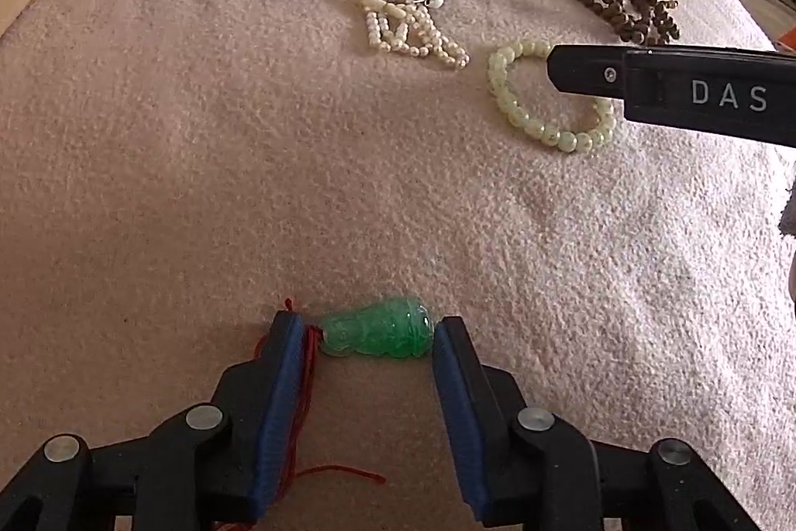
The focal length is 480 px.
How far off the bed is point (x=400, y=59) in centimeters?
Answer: 0.0
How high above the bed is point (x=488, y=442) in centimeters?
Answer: 4.6
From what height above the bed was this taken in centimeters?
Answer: 12.2
